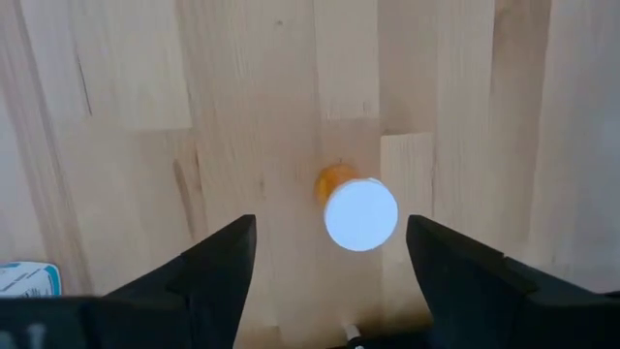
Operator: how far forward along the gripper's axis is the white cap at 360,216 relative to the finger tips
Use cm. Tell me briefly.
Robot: About 6.8 centimeters along the axis.
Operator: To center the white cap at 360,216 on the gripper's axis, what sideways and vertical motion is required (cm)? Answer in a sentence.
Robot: The gripper should go 1.9 centimeters to the right and 3.3 centimeters down.
